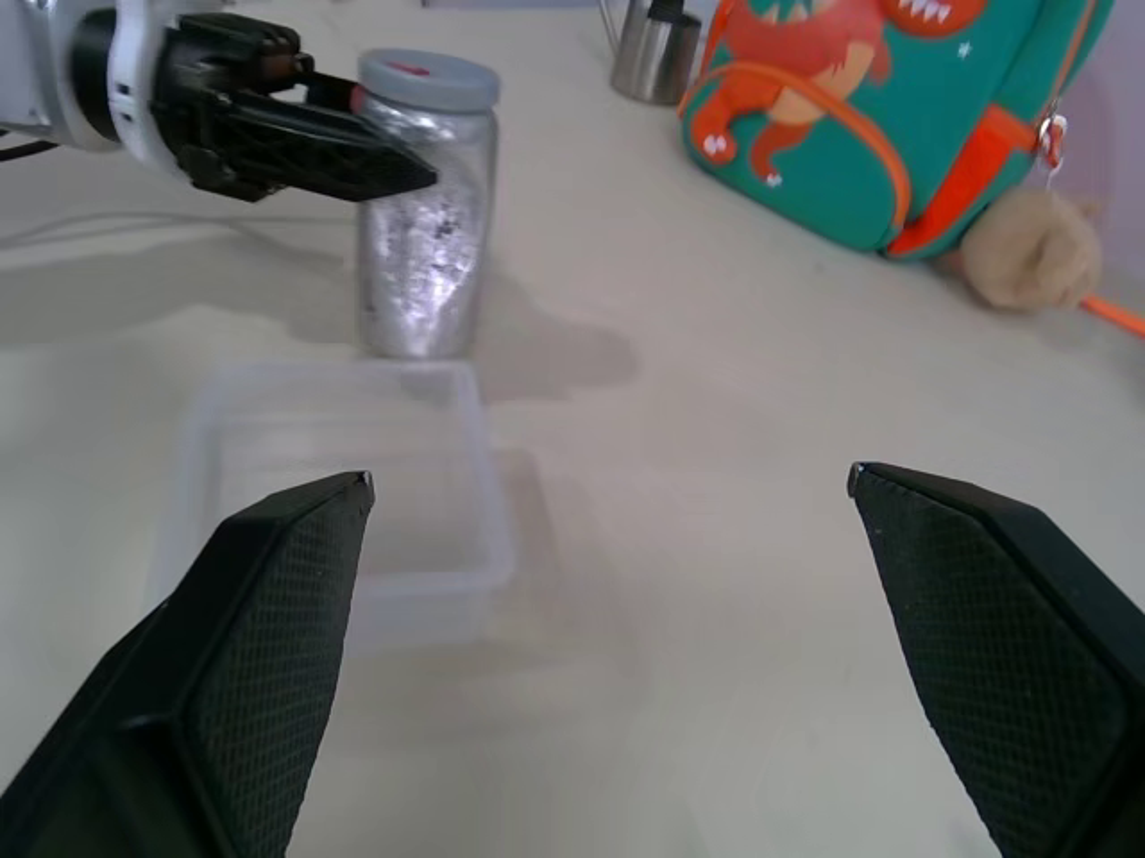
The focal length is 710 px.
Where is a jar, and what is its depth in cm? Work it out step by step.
Pixel: (426, 231)
Opposite edges: (420, 360), (429, 53)
Apparent span = sqrt((429 - 420)^2 + (360 - 53)^2) = 307 px
Actual span ≈ 12.9 cm
Distance = focal length * actual span / apparent span = 710 * 12.9 / 307 = 29.8 cm
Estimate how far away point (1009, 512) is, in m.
0.075
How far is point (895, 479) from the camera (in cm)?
9.3
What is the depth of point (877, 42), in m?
0.465
